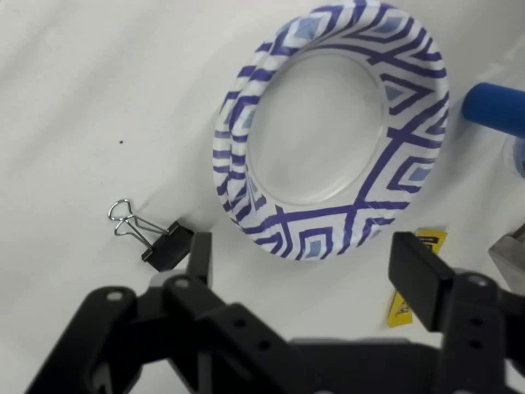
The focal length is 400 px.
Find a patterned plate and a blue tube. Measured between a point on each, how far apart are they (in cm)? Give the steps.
Patterned plate: at (320, 128), depth ≈ 26.6 cm
Blue tube: at (515, 112), depth ≈ 26.4 cm
Difference across the image ≈ 12.8 cm
Depth difference = 26.6 − 26.4 = 0.2 cm
Total distance = √(difference across the image² + depth difference²) = √(12.8² + 0.2²) = 12.8 cm
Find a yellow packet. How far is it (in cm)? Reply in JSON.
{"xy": [401, 314], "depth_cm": 39.9}
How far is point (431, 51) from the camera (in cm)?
22.8
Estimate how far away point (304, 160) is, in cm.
27.4
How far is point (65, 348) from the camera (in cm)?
9.1
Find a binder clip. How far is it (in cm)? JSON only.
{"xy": [169, 247], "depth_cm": 25.7}
